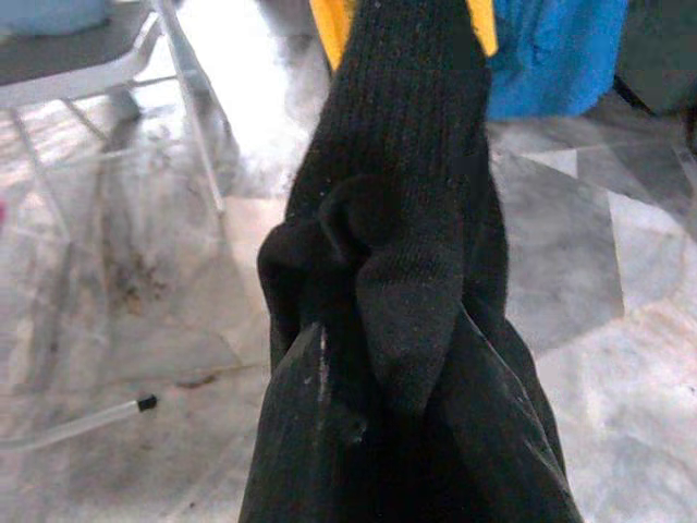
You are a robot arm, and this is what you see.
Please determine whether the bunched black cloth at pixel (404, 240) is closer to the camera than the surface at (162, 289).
Yep
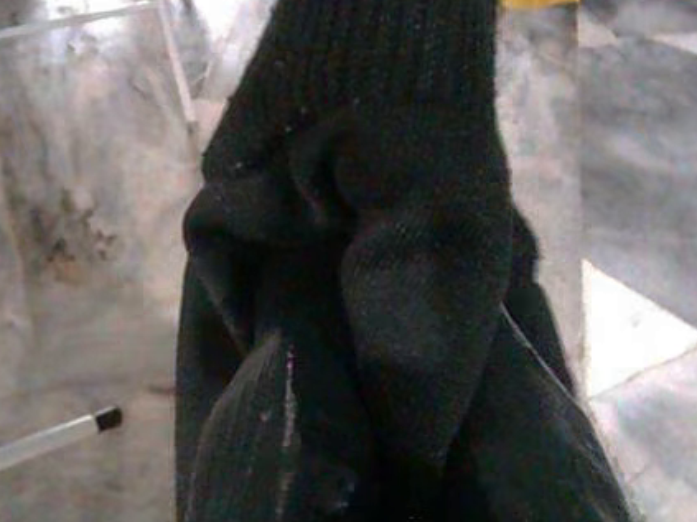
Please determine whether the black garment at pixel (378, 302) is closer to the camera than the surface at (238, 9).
Yep
